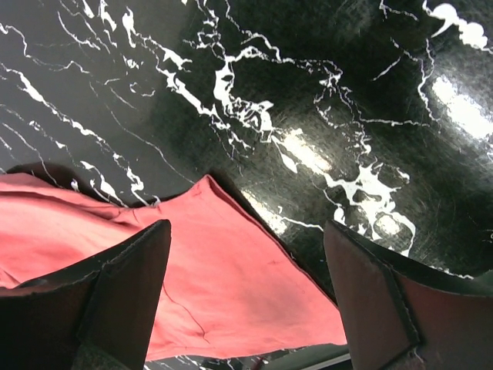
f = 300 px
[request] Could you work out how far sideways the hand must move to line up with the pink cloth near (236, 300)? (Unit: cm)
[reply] Left by 1.1cm
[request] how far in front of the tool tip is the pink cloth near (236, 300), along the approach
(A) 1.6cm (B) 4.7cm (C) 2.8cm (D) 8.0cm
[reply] (C)
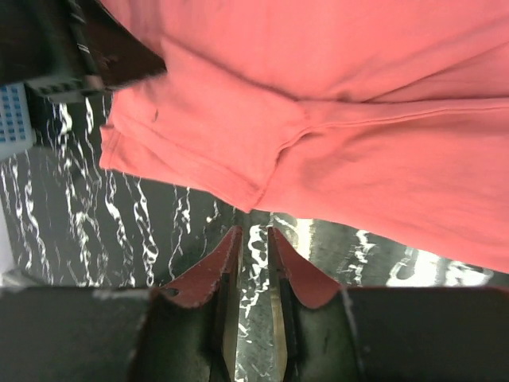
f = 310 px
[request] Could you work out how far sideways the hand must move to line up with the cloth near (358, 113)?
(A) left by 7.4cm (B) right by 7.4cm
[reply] (B)
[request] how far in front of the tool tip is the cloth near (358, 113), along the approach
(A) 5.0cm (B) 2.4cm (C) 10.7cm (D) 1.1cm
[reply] (C)
